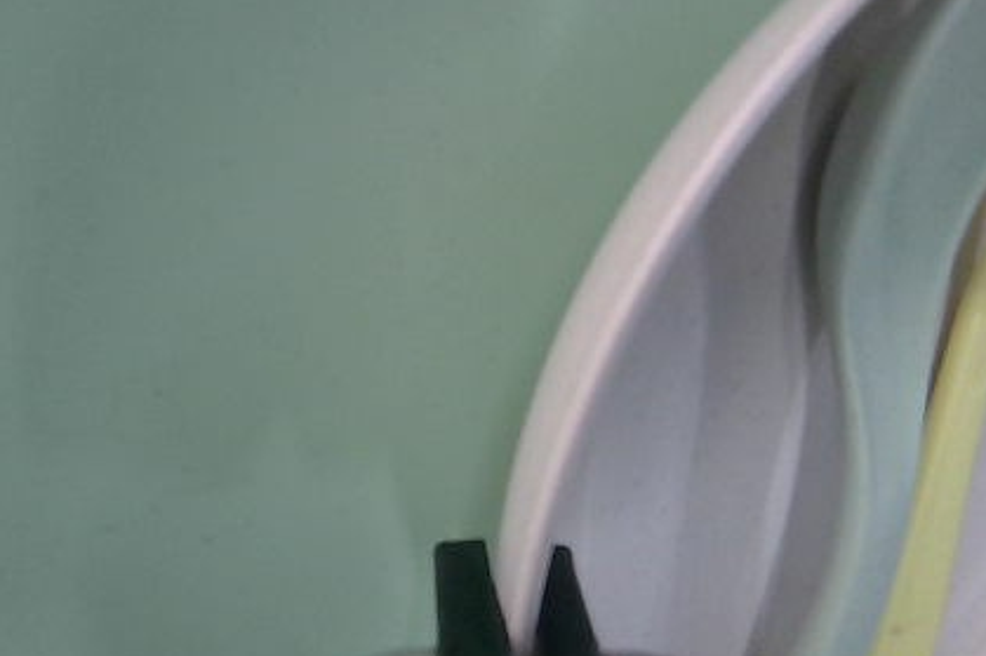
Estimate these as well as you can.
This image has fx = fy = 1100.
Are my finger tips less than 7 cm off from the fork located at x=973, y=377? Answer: no
